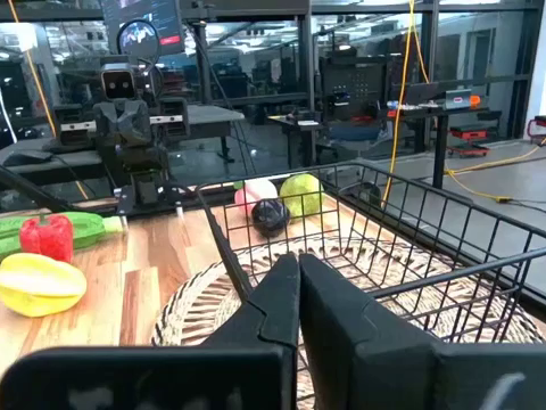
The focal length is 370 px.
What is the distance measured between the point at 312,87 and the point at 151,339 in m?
3.63

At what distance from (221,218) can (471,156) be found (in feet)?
13.05

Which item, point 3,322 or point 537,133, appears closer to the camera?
point 3,322

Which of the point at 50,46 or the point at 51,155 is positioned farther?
the point at 50,46

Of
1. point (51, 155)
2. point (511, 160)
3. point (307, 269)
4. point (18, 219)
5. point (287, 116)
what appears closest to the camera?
point (307, 269)

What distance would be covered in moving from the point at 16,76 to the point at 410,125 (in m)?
3.71

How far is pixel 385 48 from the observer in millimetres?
3781

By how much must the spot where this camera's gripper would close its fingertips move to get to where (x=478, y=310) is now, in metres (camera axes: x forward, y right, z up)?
(0.271, 0.201, -0.089)

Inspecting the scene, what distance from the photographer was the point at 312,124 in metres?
2.39

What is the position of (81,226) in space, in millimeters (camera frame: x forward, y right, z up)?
(576, -303, -33)

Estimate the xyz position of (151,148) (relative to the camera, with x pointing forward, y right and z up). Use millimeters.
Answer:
(666, -220, 102)

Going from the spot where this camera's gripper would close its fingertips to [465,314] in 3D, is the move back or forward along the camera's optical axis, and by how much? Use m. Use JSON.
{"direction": "forward", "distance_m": 0.268}

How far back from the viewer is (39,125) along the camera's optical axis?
10.840 feet

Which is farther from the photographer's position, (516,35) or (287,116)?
(516,35)

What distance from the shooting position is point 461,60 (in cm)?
393.6

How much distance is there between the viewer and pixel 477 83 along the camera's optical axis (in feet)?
13.28

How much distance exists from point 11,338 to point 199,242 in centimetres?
27.2

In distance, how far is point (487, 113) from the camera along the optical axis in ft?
13.66

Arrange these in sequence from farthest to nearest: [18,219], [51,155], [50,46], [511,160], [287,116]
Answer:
[511,160] → [50,46] → [287,116] → [51,155] → [18,219]

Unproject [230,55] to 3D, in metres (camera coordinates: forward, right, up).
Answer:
(3.501, -0.407, 1.421)

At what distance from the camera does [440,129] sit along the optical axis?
293.7cm

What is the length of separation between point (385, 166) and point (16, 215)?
337.9 centimetres

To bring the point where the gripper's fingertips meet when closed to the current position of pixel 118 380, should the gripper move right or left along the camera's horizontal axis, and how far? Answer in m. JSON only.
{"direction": "left", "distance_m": 0.023}

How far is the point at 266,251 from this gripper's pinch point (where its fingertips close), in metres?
0.43

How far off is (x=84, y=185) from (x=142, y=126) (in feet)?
1.93

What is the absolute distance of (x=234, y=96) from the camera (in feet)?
11.80

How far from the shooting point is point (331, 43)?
367.3 centimetres
